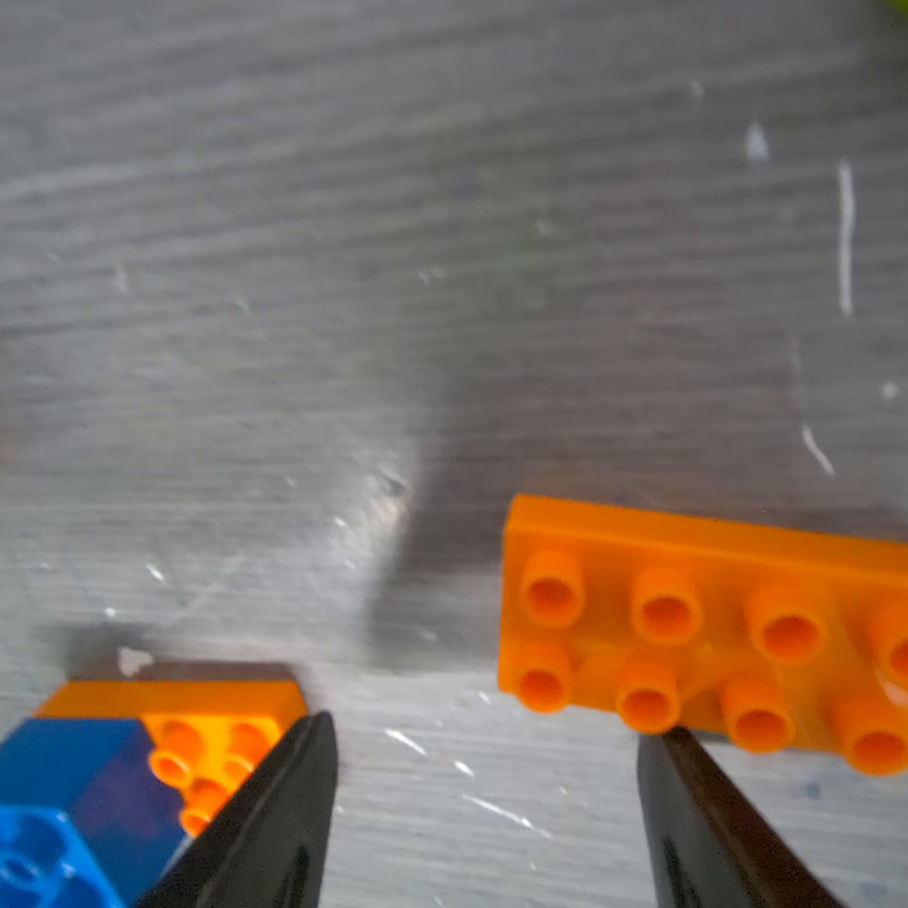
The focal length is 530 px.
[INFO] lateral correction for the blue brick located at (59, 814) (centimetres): left: 8.3
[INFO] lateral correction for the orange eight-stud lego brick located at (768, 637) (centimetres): right: 3.5
